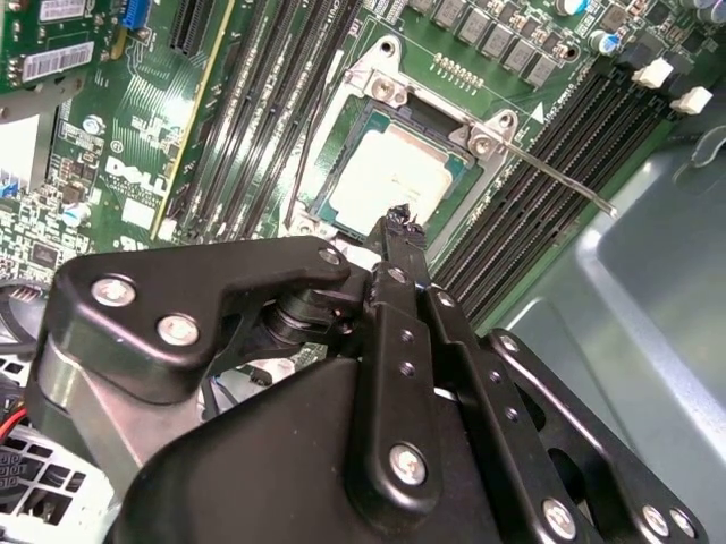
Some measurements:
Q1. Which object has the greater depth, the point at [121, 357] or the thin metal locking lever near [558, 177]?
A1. The thin metal locking lever near [558, 177] is further away.

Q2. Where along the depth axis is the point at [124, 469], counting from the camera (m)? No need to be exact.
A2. 0.06 m, roughly.

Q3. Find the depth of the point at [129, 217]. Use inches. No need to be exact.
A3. The camera is 8 in from the point at [129, 217].

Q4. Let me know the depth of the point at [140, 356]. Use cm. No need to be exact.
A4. 6 cm from the camera.

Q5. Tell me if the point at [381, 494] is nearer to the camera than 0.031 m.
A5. no

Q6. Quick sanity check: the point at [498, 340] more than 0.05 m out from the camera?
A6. yes

